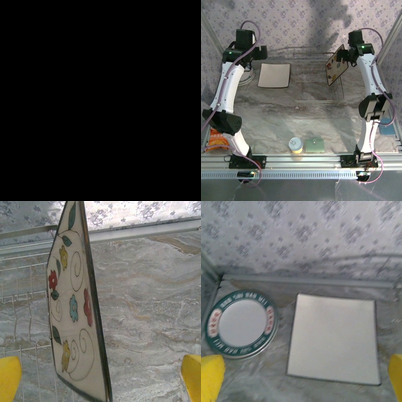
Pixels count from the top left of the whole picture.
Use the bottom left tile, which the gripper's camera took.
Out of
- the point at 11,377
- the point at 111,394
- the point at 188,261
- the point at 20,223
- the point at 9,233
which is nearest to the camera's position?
the point at 11,377

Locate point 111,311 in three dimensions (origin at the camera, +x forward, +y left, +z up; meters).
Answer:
(0.346, -0.023, -0.021)

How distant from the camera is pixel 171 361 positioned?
1.060 feet

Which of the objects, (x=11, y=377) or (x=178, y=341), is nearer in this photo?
(x=11, y=377)

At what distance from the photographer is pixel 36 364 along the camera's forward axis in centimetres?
32.7

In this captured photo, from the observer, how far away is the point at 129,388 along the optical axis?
314 mm

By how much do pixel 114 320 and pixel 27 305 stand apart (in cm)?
19.2

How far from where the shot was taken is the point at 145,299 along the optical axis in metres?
0.35

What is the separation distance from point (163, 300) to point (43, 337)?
26.3cm

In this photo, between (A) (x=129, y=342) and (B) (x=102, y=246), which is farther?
(B) (x=102, y=246)

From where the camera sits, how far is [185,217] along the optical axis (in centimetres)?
39.4

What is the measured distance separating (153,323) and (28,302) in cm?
26.9

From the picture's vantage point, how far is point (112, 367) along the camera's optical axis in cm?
32.3

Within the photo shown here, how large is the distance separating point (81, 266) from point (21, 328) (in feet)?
0.79

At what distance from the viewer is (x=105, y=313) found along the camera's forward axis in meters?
0.34

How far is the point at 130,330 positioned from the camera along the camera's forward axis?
337mm

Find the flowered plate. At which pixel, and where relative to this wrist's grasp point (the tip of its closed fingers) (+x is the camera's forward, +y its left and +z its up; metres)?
(71, 326), offset (0.125, 0.039, 0.002)

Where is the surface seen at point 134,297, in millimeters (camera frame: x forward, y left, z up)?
(351, -73, 8)
